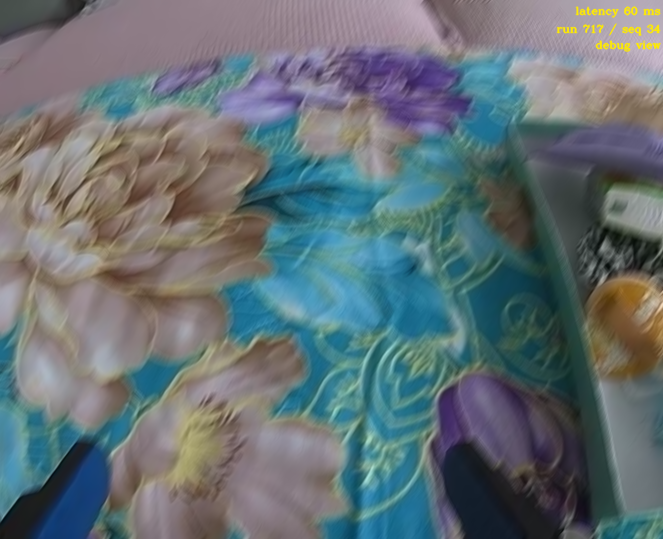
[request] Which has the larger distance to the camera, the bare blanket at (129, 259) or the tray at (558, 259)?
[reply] That's the bare blanket.
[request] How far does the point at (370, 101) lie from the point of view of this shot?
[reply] Around 330 millimetres.
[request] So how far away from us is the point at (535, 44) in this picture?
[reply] The depth is 438 millimetres.
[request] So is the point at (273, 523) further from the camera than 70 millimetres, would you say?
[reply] Yes
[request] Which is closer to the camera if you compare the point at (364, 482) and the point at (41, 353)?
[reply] The point at (364, 482) is nearer the lens.
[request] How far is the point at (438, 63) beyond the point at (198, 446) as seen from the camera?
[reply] It's 180 millimetres farther away.
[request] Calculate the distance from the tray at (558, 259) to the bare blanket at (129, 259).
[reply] It comes to 241 millimetres.
